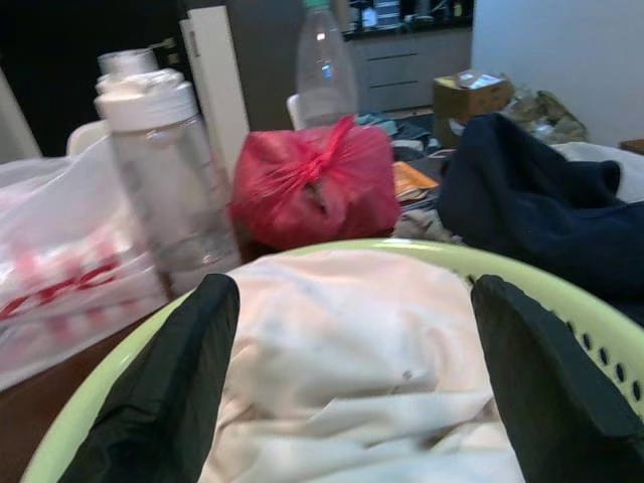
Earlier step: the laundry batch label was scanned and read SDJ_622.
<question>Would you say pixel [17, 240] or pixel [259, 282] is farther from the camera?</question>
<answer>pixel [17, 240]</answer>
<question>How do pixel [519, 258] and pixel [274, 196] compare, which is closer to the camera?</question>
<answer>pixel [519, 258]</answer>
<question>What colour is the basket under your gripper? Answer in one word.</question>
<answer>Green</answer>
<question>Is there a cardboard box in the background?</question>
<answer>Yes, there is.</answer>
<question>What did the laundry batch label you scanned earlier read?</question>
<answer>The laundry batch label read SDJ_622.</answer>
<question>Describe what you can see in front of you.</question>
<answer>Your two dark gripper fingers reach over a basket with holes in its side, which holds pale, crumpled fabric. Around it are a tied plastic bag, clear bottles, another plastic bag on the left and a dark cloth on the right. Behind them is a room with drawers, a box and a pale wall.</answer>
